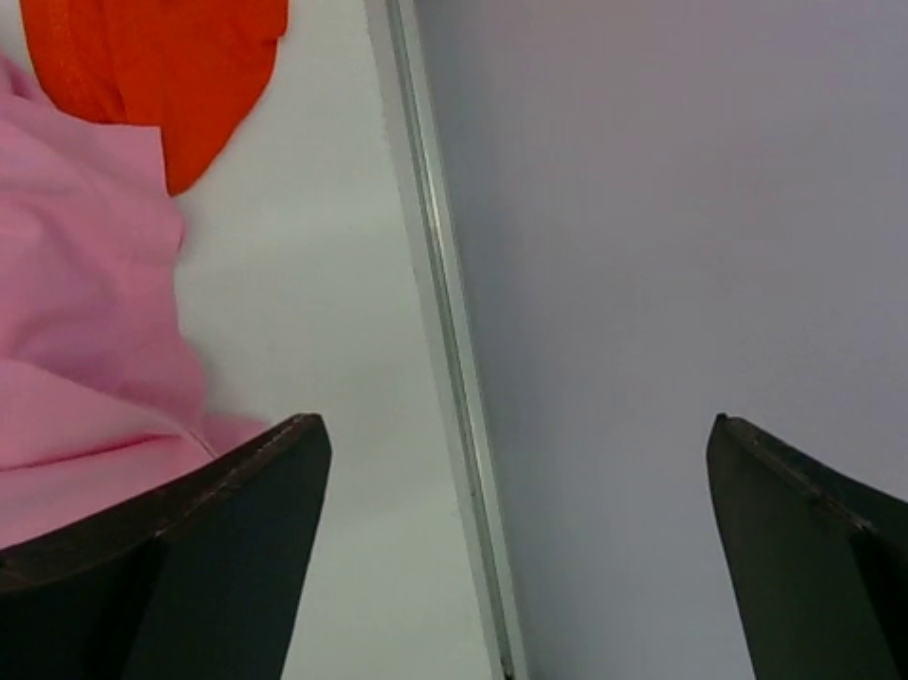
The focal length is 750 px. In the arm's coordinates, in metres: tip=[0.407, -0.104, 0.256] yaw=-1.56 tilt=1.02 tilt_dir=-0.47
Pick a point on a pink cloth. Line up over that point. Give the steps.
Pink cloth: at (36, 178)
Spot straight below the gripper: (202, 376)
Error right in the image: about -0.065 m
Error up in the image: about 0.083 m
Image right, in the arm's axes = (cos(yaw), sin(yaw)) = (cos(-1.56), sin(-1.56)) = (0.011, -1.000)
Image up, in the arm's axes = (-sin(yaw), cos(yaw)) = (1.000, 0.011)
Move = error right * image right + error up * image up = -0.065 * (0.011, -1.000) + 0.083 * (1.000, 0.011) = (0.082, 0.066) m
Goal = tip + move = (0.407, -0.104) + (0.082, 0.066) = (0.489, -0.038) m
Length of the move = sqrt(0.082^2 + 0.066^2) = 0.105 m
Already lined up (within 0.02 m)? 0.105 >= 0.02, so no
